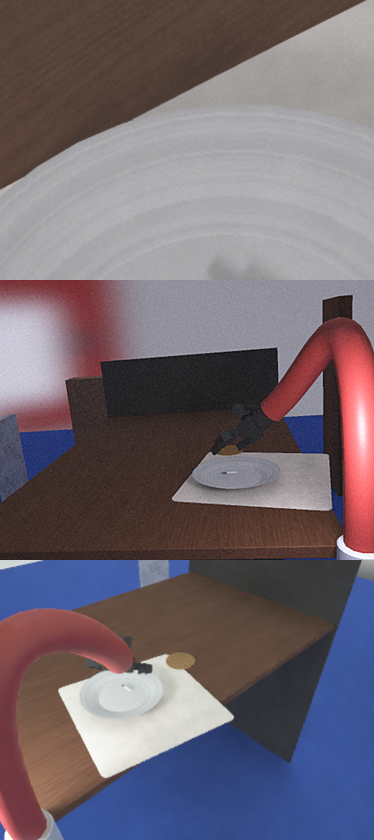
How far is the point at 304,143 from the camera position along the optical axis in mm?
195

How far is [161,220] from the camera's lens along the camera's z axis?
19.8 cm

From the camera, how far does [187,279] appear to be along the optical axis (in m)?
0.184

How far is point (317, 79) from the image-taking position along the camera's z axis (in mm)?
240
